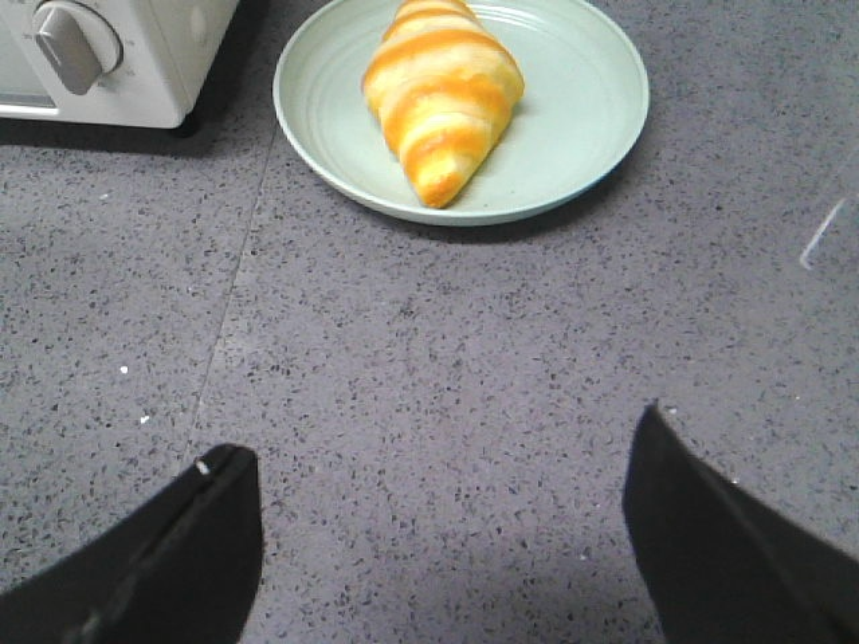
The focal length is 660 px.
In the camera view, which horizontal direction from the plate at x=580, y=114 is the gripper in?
left
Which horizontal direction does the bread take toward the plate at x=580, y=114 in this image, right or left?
right
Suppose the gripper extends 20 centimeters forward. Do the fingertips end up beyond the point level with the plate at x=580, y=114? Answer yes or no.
no
